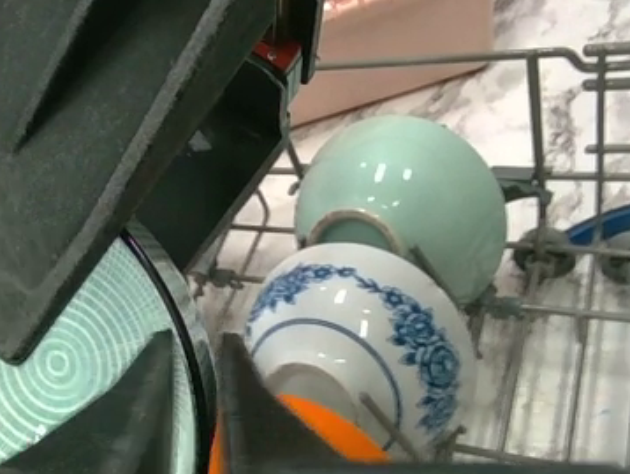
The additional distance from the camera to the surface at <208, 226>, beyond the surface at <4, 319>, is 7.8 centimeters.
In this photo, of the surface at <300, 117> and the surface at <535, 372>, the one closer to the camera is the surface at <535, 372>.
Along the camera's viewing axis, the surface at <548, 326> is 42.1 centimeters out.
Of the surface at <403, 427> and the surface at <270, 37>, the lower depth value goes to the surface at <270, 37>.
